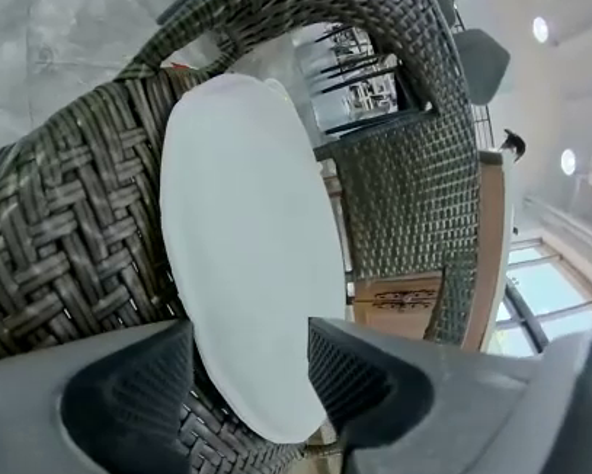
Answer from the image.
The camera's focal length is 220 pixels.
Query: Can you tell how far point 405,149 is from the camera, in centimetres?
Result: roughly 31.6 cm
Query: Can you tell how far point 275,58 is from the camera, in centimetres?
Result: roughly 76.9 cm
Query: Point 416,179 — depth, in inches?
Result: roughly 13.5 in
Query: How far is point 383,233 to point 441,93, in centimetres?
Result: roughly 23.8 cm
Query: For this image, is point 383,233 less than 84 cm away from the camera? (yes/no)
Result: yes
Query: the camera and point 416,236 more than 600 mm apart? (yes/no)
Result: no
